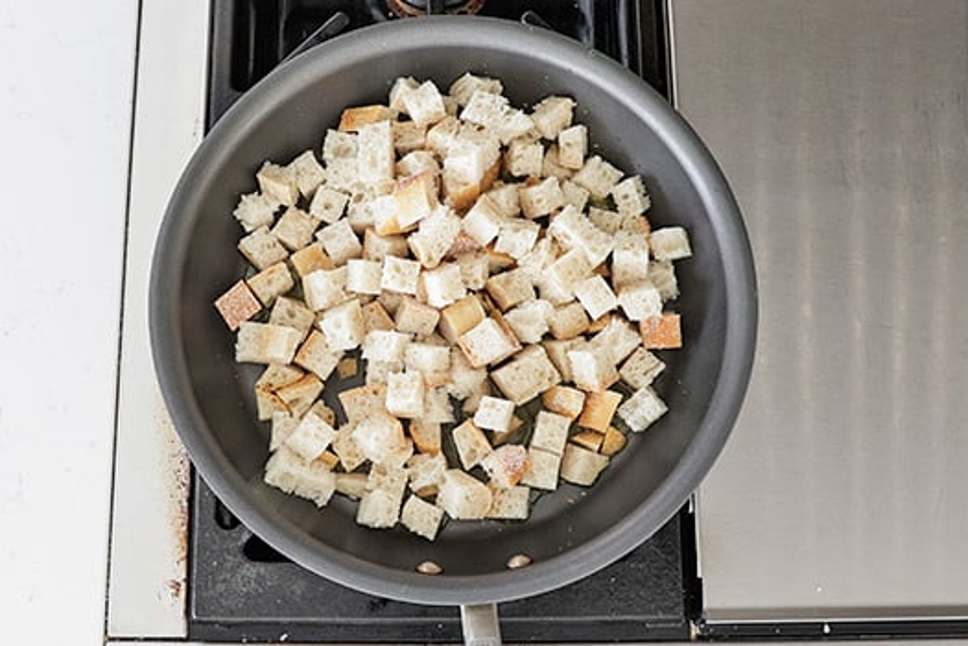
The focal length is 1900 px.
* **the white bread cube at (526,375) depth:** 0.984 metres.
* **the pile of bread cubes at (452,307) depth:** 0.984 metres.
* **the gray pan interior at (559,515) depth:** 0.996 metres.
* **the surface at (860,17) depth:** 1.082 metres.
* **the surface at (860,268) depth:** 1.045 metres.
* **the surface at (887,28) depth:** 1.082 metres.
* **camera-to-surface at (755,187) distance:** 1.055 metres.
